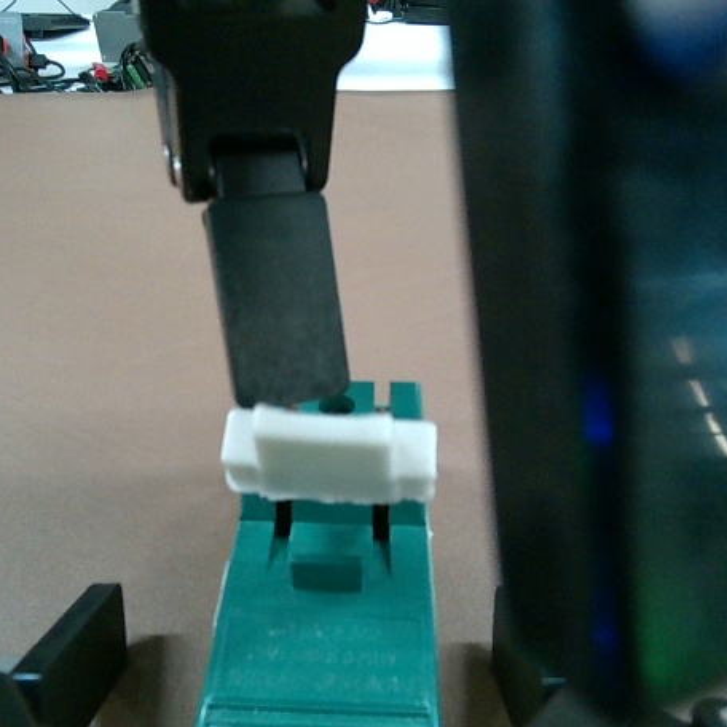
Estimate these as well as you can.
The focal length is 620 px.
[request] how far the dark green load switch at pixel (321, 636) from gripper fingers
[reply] around 4.8 cm
